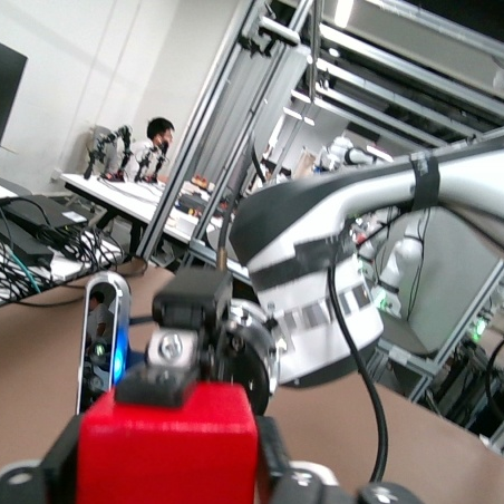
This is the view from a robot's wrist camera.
From fingertips to the red block located at (167, 457), what's the distance? Tell me briefly.
Answer:
5.7 centimeters, roughly.
